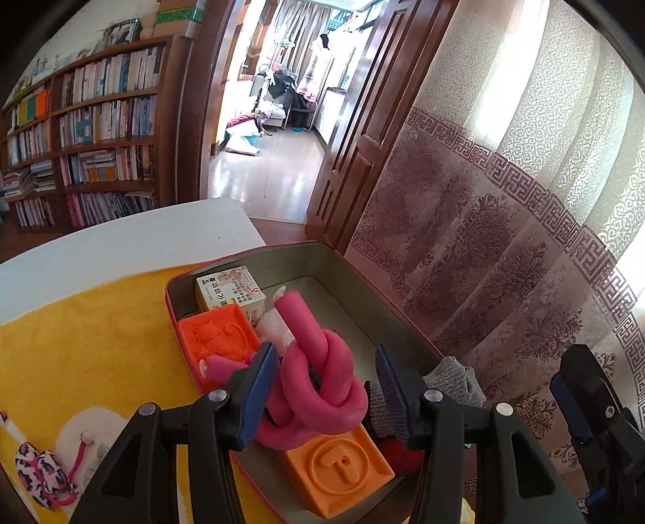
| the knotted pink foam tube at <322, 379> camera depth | 4 inches |
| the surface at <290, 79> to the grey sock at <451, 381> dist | 183 inches |
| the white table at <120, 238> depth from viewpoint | 10 inches |
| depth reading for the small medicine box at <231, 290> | 8 inches |
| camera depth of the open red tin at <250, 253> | 9 inches |
